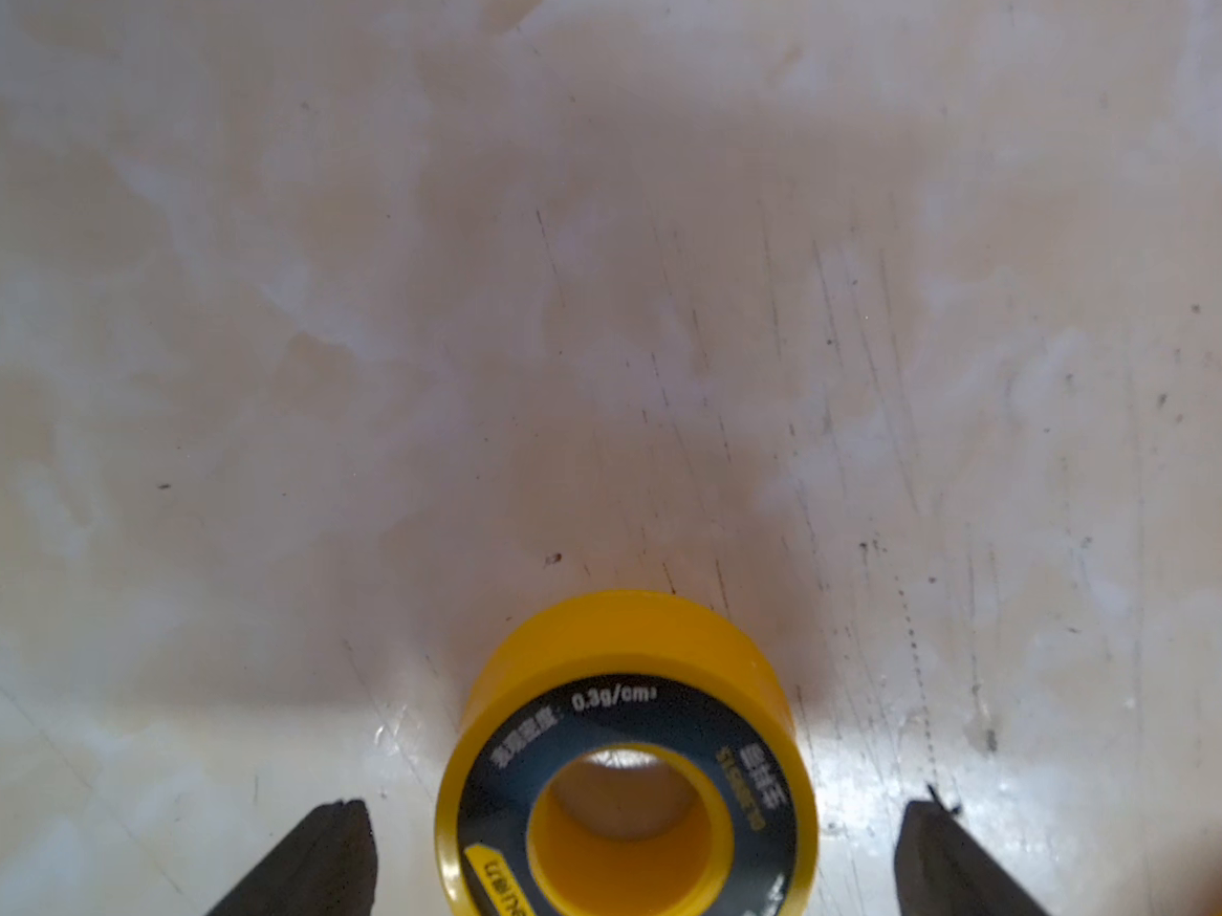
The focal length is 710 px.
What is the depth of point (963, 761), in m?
0.113
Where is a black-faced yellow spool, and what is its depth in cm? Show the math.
Location: (626, 900)
Opposite edges: (437, 852), (802, 761)
Size in pixels = √((802 − 437)² + (852 − 761)²) = 376 px
Physical size ≈ 5.1 cm
Depth = focal length × physical size / size in pixels = 710 × 5.1 / 376 = 9.6 cm
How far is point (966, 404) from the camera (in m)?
0.104
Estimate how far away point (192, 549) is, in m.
0.108
